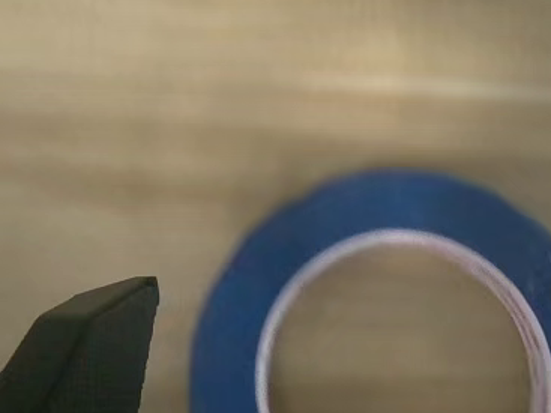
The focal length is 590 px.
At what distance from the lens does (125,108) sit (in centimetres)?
16.1

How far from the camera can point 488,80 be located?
0.551ft

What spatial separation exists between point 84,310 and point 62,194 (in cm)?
8.3

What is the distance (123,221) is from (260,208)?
3.5cm

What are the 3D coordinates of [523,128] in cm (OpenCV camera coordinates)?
(6.9, -2.2, 16.4)

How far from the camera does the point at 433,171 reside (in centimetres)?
15.8

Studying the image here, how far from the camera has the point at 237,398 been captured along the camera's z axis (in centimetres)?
13.5

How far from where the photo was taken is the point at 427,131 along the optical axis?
6.42 inches

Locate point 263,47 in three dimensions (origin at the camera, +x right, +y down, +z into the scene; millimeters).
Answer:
(-3, -44, 167)

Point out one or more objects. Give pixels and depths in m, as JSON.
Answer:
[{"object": "blue tape", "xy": [401, 380], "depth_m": 0.144}]

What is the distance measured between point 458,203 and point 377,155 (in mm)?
25

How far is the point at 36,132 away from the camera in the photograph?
161mm

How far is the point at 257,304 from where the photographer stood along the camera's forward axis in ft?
0.466

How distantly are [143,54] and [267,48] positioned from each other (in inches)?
1.34

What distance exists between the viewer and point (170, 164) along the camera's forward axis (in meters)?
0.157
